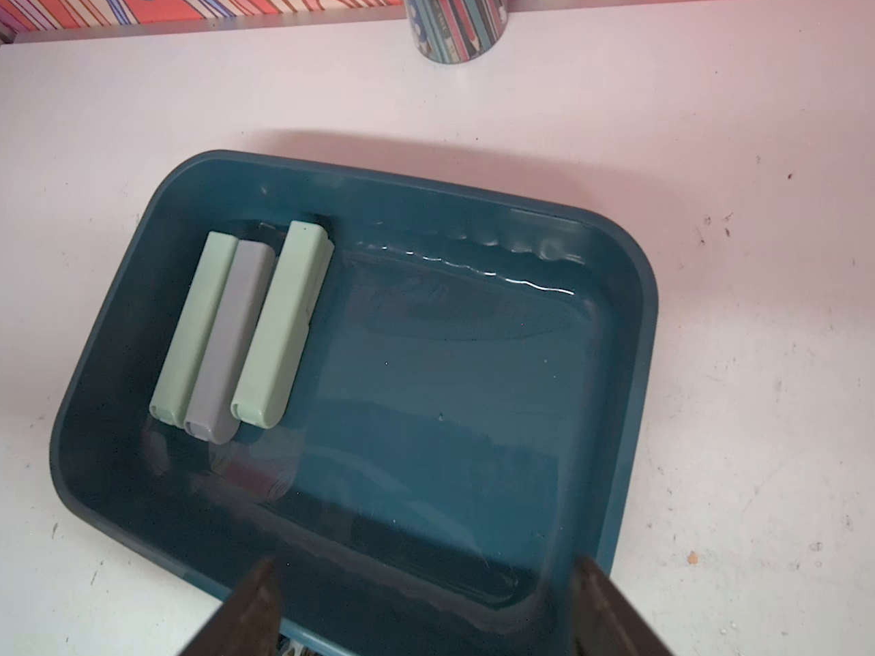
the storage box near (632,281) horizontal side vs hand ... right
fingertips to the storage box near (632,281) along approach axis ... 17.4 centimetres
